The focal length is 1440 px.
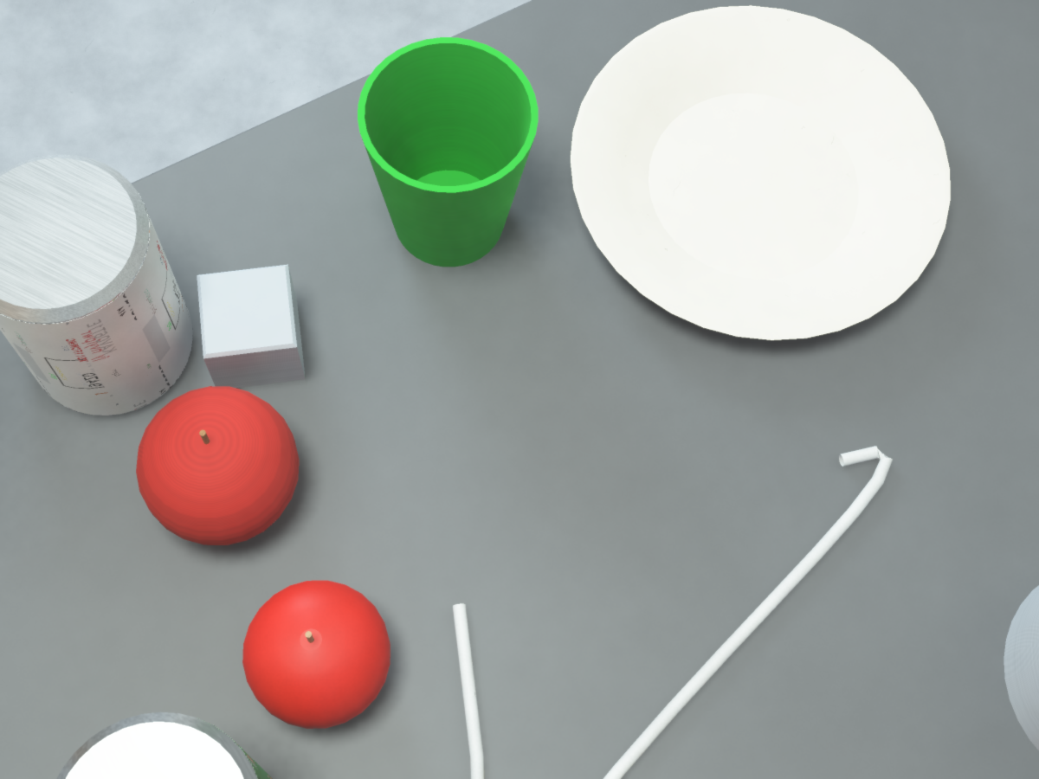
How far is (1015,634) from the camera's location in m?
0.62

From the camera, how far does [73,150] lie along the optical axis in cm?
152.2

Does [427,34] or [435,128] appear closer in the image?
[435,128]

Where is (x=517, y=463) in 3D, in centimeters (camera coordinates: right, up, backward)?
(-0.1, -3.3, -64.8)

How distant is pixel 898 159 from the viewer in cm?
70.0

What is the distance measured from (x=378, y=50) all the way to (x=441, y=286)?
3.176 feet

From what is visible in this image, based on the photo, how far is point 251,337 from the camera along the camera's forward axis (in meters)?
0.62

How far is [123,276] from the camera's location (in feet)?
1.82

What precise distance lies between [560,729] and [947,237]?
0.30 meters

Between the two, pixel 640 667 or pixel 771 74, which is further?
pixel 771 74

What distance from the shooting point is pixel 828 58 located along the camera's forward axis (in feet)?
2.35

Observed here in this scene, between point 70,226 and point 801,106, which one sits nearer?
point 70,226

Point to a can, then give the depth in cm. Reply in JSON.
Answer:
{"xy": [88, 286], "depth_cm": 55.1}

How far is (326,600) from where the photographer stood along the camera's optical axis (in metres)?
0.57

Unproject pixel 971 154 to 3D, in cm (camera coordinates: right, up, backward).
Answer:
(22.6, 11.7, -71.8)

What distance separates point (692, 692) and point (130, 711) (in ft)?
0.77

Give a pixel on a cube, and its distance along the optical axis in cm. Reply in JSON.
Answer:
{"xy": [250, 326], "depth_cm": 62.4}

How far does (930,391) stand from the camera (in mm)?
670

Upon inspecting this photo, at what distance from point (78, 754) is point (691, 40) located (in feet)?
1.45
